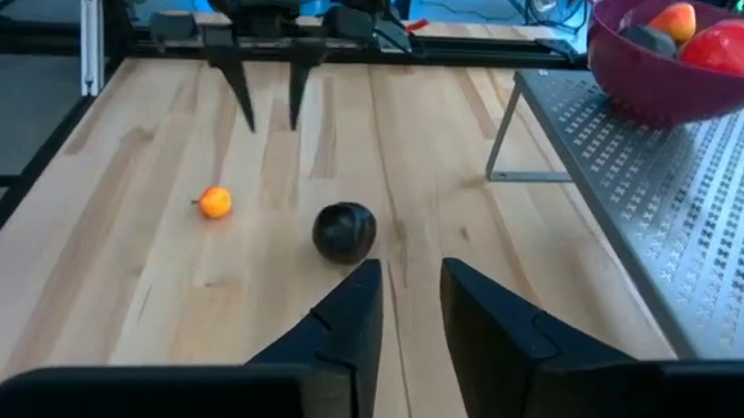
[request] If the photo is cropped starting at the upper edge, would the red ball be removed before the small orange fruit at (215,202)?
[reply] yes
[request] If the small orange fruit at (215,202) were moved to the other side of the red ball, which way would it travel in the picture, right or left?
[reply] right
[request] Suppose the picture is mirrored top-to-bottom. Is the red ball then to the left or right of the small orange fruit at (215,202)?
[reply] right
[request] If you slide a sheet of paper up over the printed photo from its bottom edge, which of the small orange fruit at (215,202) or the red ball gets hidden first?
[reply] the small orange fruit
